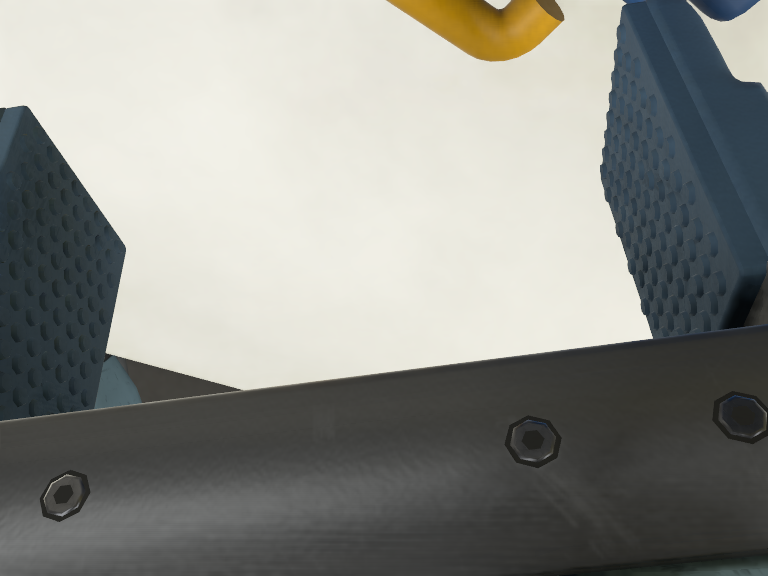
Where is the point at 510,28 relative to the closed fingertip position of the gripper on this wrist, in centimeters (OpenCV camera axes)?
(3.3, -2.4, 1.1)

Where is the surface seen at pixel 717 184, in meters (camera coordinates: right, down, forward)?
(0.040, -0.012, 0.086)

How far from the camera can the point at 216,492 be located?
2.56 inches

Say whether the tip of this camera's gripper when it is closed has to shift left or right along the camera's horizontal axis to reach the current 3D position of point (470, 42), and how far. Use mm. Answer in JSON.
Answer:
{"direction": "right", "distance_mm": 25}

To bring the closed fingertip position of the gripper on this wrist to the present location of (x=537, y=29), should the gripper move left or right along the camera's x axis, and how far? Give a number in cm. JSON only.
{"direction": "right", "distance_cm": 3.8}

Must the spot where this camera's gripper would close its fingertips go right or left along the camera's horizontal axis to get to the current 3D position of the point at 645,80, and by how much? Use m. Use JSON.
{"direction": "right", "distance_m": 0.045}

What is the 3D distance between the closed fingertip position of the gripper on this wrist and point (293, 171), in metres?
0.114

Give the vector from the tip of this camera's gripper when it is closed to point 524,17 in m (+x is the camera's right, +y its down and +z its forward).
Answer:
(0.035, -0.026, 0.009)

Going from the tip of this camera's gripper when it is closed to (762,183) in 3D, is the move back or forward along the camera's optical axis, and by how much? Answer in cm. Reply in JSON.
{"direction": "back", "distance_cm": 4.5}

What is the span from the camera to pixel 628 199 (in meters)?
0.120

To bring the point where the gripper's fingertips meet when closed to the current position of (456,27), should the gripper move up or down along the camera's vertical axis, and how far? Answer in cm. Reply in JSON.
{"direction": "up", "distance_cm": 2.4}

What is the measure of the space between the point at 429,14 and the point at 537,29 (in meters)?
0.021

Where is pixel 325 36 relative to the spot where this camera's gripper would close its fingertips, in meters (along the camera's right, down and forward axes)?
(-0.008, -0.044, 0.071)

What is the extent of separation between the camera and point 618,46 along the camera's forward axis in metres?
0.114

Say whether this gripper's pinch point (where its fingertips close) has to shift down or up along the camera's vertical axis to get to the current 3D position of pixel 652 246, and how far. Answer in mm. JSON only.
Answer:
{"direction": "down", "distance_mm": 19}

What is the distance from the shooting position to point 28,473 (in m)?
0.069

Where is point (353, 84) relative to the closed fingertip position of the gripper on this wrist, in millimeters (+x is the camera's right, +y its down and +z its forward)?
(-1, -34, 84)

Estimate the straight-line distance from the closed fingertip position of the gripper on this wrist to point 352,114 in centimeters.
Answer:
9.7
